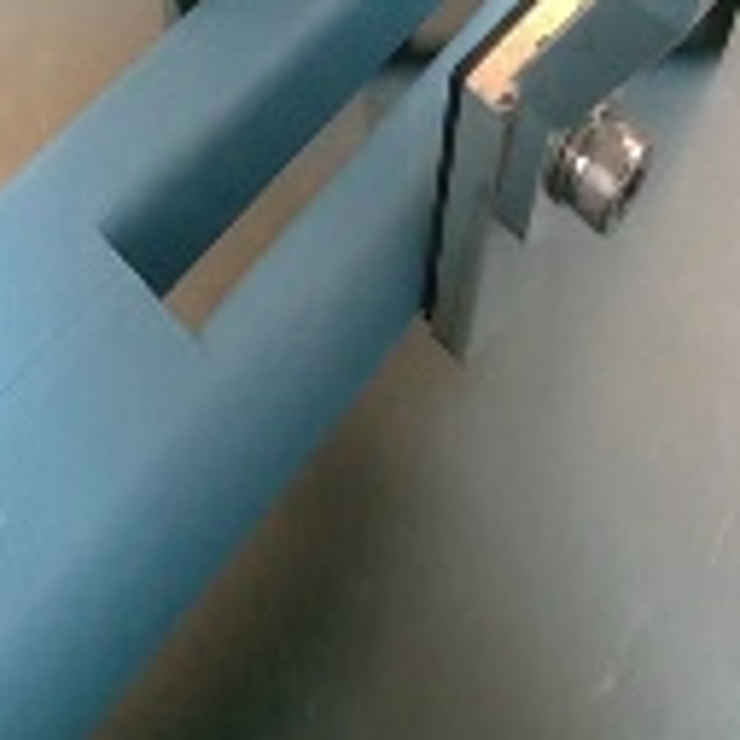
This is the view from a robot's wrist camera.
- The spot at pixel 410,393 is how far from the spot at pixel 84,573? (Unit: m) A rough figure will do. Number only.
= 0.09
- What's the depth to the spot at pixel 608,72? (Unit: m) A rough figure will do. Number only.
= 0.12
- Nearer to camera: the spot at pixel 410,393, or the spot at pixel 14,655?
= spot at pixel 14,655
- I want to know how far the spot at pixel 84,573 is from the camera. (Unit: m) A rough figure will do. Number only.
= 0.11
- Is the spot at pixel 486,358 farther from the camera than the spot at pixel 270,626, or is it the other way around?
= spot at pixel 486,358
- is the spot at pixel 67,521 further away than 0.21 m from cam
Reply YES or NO.
= NO.
- Measure how far the spot at pixel 67,521 and the spot at pixel 270,626 are from each other. (Unit: m) A rough figure will do. Number only.
= 0.06
